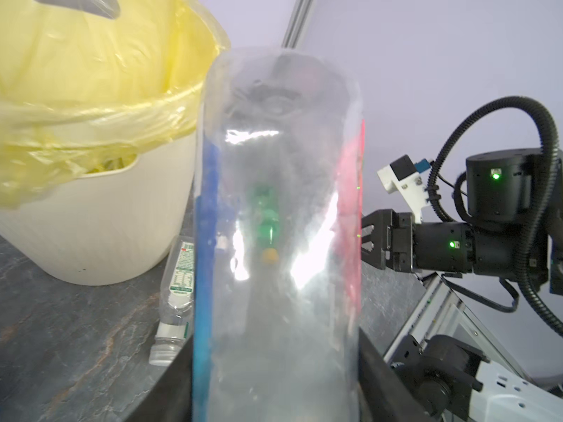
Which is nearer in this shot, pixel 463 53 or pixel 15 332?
pixel 15 332

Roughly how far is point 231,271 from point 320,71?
0.064m

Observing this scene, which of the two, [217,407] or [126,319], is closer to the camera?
[217,407]

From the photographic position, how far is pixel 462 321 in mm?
589

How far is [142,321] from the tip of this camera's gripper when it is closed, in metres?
0.331

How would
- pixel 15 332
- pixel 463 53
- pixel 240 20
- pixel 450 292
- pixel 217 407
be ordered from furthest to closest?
pixel 450 292, pixel 240 20, pixel 463 53, pixel 15 332, pixel 217 407

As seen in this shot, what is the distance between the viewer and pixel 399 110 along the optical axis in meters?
0.569

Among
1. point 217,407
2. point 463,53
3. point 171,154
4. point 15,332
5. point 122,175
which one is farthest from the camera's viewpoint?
point 463,53

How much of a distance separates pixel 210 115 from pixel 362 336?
3.45 inches

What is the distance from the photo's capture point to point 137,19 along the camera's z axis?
0.291 metres

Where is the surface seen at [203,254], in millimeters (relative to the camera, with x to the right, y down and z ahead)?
(-22, 12, 68)

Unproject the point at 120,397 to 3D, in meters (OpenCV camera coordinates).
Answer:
(-0.200, 0.217, 0.290)

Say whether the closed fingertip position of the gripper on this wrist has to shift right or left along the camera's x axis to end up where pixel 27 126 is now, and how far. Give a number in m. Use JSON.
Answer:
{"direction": "left", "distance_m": 0.134}

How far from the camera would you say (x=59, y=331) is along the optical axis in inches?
11.76

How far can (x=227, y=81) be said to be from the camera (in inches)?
2.80

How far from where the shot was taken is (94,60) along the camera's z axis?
1.025 ft

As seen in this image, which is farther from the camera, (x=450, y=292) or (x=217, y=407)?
(x=450, y=292)

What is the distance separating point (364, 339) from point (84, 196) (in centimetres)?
22.0

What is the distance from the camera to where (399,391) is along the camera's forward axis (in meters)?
0.065

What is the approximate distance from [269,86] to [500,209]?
0.269 metres

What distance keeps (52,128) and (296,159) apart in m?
0.148

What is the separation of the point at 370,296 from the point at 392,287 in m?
0.075

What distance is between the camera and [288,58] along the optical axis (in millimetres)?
74

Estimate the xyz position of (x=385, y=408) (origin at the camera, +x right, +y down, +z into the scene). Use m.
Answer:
(0.026, 0.047, 0.062)

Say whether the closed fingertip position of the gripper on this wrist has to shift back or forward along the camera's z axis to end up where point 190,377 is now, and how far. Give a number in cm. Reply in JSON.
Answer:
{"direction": "back", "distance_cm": 2.5}

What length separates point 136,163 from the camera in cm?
18.8

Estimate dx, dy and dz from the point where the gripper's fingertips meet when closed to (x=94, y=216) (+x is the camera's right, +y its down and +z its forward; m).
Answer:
(-0.167, -0.045, 0.116)
